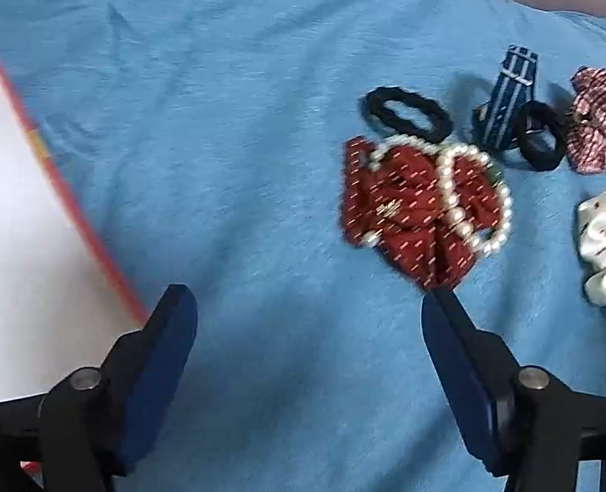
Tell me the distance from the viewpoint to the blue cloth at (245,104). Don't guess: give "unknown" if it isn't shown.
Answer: About 10.1 inches
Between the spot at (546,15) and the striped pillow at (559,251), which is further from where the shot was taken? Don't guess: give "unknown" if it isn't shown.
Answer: unknown
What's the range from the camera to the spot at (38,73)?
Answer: About 10.0 inches
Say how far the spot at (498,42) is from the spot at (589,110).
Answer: About 5.1 inches
